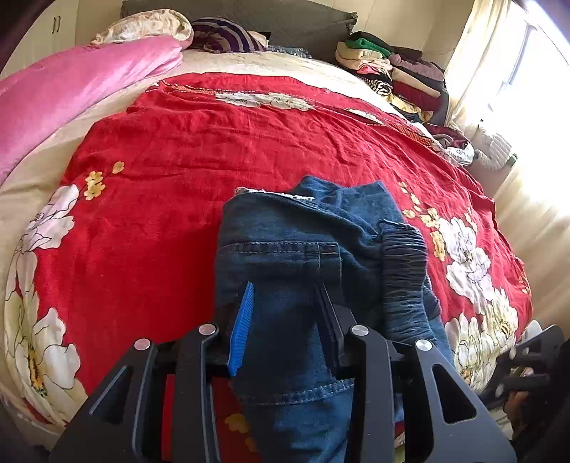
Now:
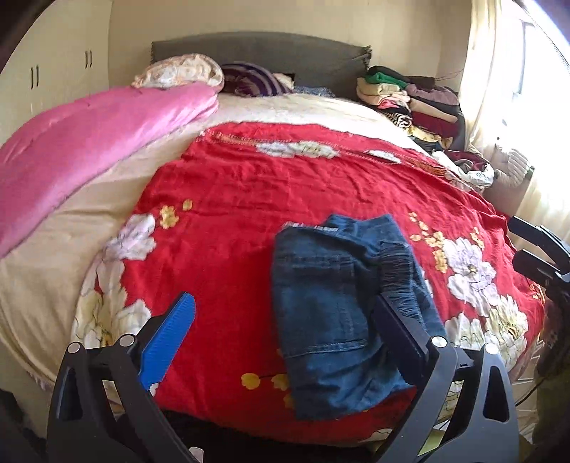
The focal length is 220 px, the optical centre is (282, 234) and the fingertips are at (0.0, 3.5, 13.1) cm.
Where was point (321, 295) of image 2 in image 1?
[293, 311]
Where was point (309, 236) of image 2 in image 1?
[274, 209]
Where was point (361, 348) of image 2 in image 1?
[352, 388]
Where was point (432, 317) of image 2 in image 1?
[435, 323]
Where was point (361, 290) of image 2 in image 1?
[354, 301]
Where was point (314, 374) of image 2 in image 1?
[285, 436]
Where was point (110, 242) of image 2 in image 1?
[28, 226]
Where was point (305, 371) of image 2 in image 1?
[272, 431]
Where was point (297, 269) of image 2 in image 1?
[254, 264]
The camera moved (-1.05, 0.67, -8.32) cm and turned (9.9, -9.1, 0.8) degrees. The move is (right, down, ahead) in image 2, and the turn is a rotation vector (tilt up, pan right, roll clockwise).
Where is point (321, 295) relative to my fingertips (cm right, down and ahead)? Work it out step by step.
Match in image 1: (293, 311)
Lens distortion: small
With the camera's turn undone = (293, 311) rotated by (-9.9, 9.1, -0.8) degrees = (333, 359)
Disparity in y = 359 - 295 = 64 px
Pixels from centre = 359 - 234 = 125 px
Depth = (focal length · move down - pixels from centre · move ahead) / disparity = (220 · 0.67 - 125 · (-8.32)) / 64 = (147.4 - (-1040)) / 64 = 1187.4 / 64 = 18.6 cm
Right of the camera ≈ 3.4 cm
Down from the camera ≈ 5.3 cm
From the fingertips = (right, down, depth) - fingertips = (3.4, 5.3, 18.6) - (0.0, 3.5, 13.1) = (3.4, 1.8, 5.5) cm
Between the fingers? no
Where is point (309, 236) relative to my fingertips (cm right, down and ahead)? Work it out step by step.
Match in image 1: (274, 209)
Lens distortion: small
With the camera's turn undone = (274, 209) rotated by (-9.9, 9.1, -0.8) degrees = (309, 247)
Disparity in y = 247 - 236 = 11 px
Pixels from centre = 247 - 234 = 13 px
Depth = (focal length · move down - pixels from centre · move ahead) / disparity = (220 · 0.67 - 13 · (-8.32)) / 11 = (147.4 - (-108.16)) / 11 = 255.56 / 11 = 23.2 cm
Right of the camera = (x - centre x) · depth / focal length = (309 - 282) · 23.2 / 220 = 2.8 cm
Down from the camera = (y - centre y) · depth / focal length = (236 - 234) · 23.2 / 220 = 0.2 cm
From the fingertips = (right, down, depth) - fingertips = (2.8, 0.2, 23.2) - (0.0, 3.5, 13.1) = (2.8, -3.3, 10.1) cm
Between the fingers? no
